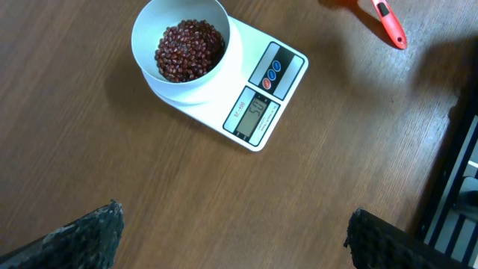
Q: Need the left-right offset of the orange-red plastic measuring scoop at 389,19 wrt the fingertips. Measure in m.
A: Right by 0.212 m
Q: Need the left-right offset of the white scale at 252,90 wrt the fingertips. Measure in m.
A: Right by 0.019 m
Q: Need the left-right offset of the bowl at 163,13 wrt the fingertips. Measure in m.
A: Left by 0.098 m
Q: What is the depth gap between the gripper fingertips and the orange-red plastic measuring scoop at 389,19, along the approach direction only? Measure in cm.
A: 30.5 cm
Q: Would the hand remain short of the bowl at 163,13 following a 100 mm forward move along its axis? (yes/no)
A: Yes
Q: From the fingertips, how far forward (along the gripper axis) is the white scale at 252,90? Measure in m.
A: 0.257 m
